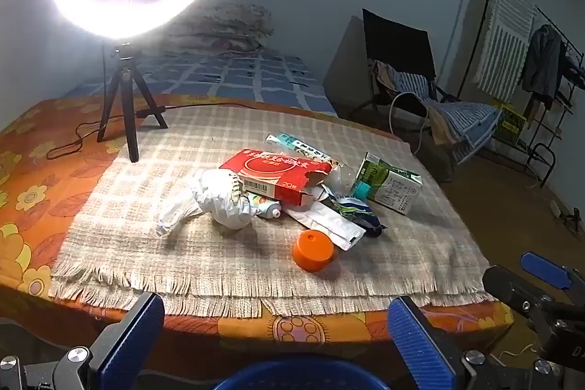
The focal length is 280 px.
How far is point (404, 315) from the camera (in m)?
0.100
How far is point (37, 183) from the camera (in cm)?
36.3
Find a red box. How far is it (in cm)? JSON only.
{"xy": [281, 177], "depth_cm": 37.8}
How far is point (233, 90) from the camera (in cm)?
87.8
